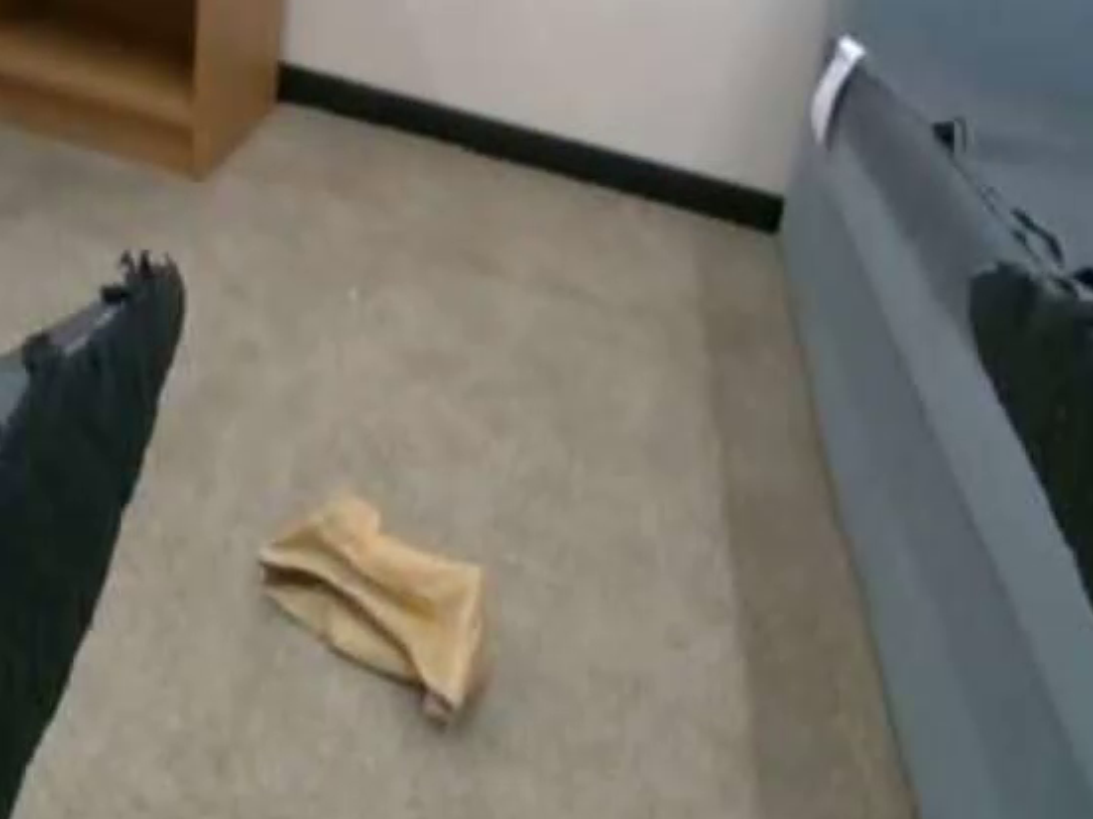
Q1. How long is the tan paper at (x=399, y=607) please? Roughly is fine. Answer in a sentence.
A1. Physically, the tan paper at (x=399, y=607) is about 17 centimeters in length.

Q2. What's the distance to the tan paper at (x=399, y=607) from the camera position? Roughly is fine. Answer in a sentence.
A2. Relative to the camera, the tan paper at (x=399, y=607) sits at a depth of 70 centimeters.

